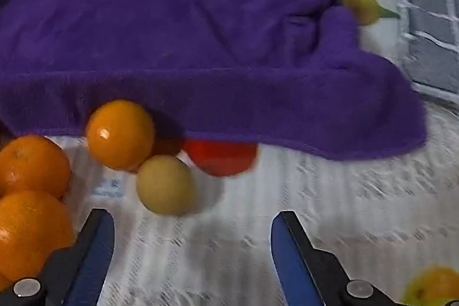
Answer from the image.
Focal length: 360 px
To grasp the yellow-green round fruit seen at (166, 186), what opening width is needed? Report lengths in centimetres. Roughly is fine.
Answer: Roughly 3 cm
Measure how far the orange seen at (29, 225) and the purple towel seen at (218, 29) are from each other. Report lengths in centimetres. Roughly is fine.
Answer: Roughly 17 cm
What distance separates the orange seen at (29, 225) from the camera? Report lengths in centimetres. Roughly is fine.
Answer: Roughly 13 cm
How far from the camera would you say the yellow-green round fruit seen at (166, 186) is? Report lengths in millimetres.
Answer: Roughly 156 mm
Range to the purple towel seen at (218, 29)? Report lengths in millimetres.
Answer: Roughly 239 mm
